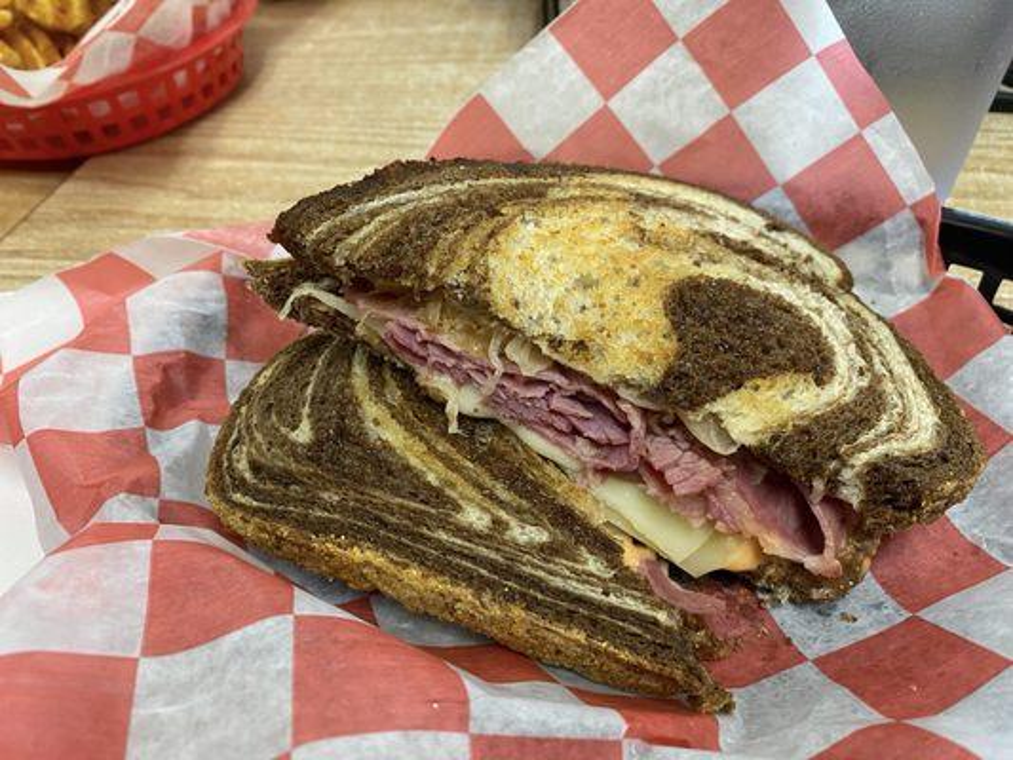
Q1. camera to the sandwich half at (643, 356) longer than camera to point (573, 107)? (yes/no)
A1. No

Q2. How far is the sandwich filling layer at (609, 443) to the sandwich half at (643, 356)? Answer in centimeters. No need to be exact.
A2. Straight line: 2 cm.

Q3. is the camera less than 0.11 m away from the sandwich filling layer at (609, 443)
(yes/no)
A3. No

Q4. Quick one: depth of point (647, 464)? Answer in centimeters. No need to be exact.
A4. I'd say 27 cm.

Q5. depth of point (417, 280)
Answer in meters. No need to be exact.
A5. Somewhere near 0.28 m.

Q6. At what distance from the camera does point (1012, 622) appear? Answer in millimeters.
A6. Point (1012, 622) sits about 255 mm away.

